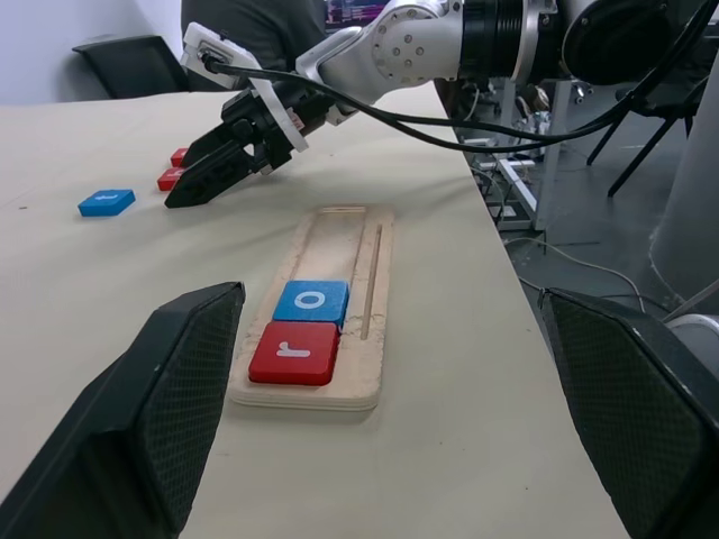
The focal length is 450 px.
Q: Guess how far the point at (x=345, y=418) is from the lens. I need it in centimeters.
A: 16.3 cm.
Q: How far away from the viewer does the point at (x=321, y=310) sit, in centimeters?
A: 19.3 cm.
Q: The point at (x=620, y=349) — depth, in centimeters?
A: 7.2 cm.
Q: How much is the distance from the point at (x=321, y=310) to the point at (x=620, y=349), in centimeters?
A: 13.4 cm.
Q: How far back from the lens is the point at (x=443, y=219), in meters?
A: 0.295 m.
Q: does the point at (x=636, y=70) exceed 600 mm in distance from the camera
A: Nope.
